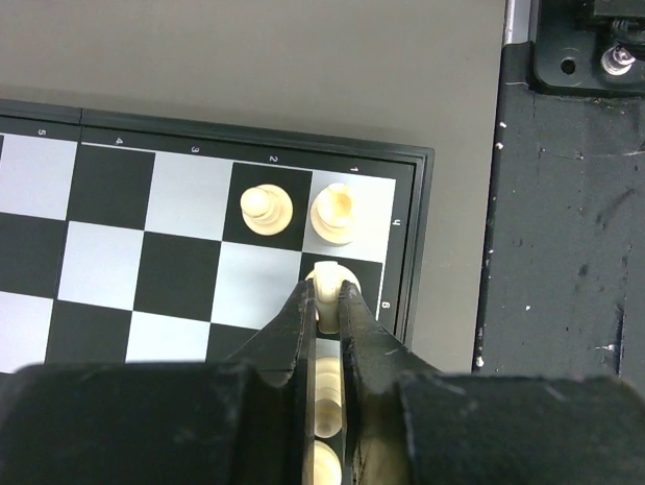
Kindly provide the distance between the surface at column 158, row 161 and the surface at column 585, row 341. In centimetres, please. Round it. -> 21cm
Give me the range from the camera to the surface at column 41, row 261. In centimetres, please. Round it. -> Roughly 18cm from the viewpoint.
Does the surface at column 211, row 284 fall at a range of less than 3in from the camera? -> no
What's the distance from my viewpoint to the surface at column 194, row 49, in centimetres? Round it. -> Roughly 20cm.
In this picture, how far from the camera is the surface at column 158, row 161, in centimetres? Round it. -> 18cm.
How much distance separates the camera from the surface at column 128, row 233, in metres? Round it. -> Its depth is about 0.18m.
